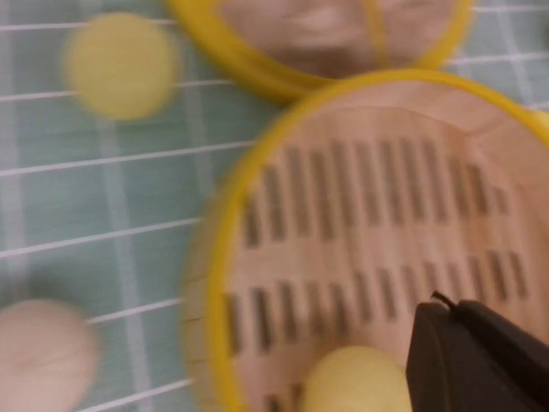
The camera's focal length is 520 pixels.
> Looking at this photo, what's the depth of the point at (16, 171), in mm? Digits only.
251
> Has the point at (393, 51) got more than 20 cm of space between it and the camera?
Yes
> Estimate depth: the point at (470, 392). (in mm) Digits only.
79
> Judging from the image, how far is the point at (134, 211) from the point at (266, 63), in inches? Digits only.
4.2
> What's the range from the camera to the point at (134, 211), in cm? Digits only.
26.5
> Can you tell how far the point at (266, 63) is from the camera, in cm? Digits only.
28.0
